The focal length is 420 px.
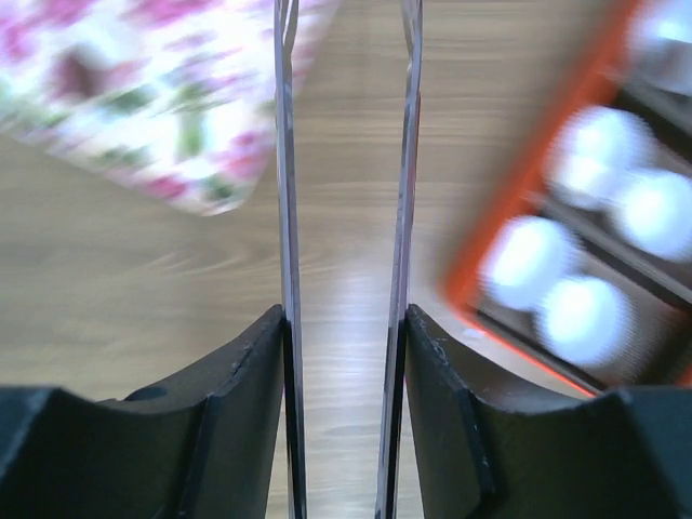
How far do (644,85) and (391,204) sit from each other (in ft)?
0.661

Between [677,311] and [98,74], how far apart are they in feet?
1.687

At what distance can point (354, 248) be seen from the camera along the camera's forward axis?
0.356m

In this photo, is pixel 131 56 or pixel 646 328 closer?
pixel 131 56

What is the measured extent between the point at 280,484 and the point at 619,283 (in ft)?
1.142

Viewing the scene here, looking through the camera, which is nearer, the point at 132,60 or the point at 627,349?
the point at 132,60

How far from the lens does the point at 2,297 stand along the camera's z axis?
0.351 metres

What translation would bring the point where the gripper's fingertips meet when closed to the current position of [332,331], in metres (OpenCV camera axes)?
(-0.013, 0.042, 0.217)

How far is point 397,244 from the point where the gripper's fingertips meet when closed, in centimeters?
21.4

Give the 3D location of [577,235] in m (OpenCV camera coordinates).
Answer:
(0.177, -0.021, 0.325)

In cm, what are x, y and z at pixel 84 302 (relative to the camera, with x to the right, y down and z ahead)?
(-22.4, 3.3, 35.4)

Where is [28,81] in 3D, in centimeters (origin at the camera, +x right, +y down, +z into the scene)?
(-24.9, -14.1, 32.5)

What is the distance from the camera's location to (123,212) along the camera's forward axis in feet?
1.130

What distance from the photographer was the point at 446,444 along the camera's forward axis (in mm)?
85

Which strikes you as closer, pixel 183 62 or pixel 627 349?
pixel 183 62

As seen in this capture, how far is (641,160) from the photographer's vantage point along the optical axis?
32.3cm

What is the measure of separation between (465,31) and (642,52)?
0.437 ft

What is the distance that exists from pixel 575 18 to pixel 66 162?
426mm

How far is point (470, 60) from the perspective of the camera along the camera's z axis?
1.107 feet

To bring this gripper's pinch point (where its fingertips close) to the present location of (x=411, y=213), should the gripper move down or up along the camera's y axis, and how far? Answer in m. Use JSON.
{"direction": "up", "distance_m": 0.059}

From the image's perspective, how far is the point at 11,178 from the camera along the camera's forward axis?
0.337 m

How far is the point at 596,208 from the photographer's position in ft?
1.088

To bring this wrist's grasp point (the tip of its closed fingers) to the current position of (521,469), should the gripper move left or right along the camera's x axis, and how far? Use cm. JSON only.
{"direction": "right", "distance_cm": 2.4}

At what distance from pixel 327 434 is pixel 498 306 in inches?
7.44

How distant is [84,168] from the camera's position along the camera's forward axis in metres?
0.338
